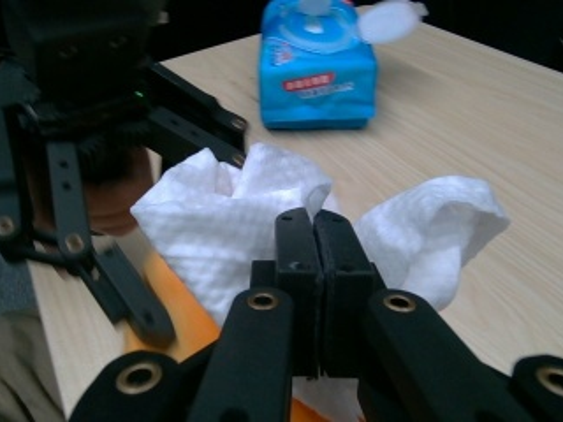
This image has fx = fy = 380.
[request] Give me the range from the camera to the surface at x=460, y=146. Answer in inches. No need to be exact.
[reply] 15
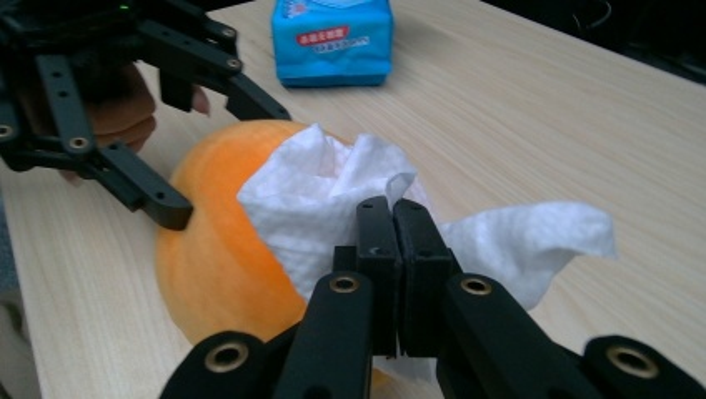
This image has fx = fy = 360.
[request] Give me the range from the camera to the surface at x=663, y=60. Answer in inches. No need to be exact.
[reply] 70
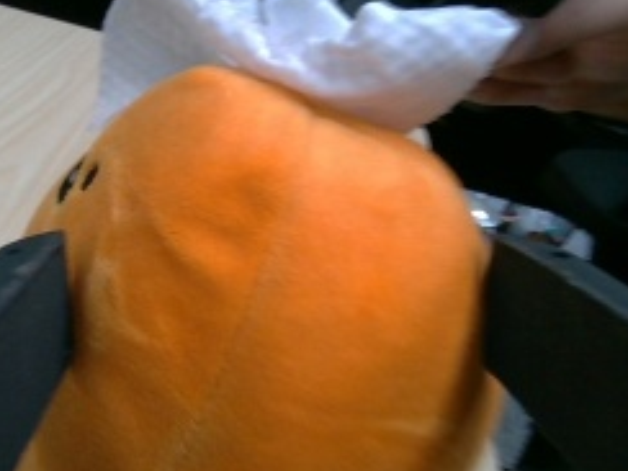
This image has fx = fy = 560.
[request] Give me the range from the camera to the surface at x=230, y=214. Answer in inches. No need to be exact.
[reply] 3
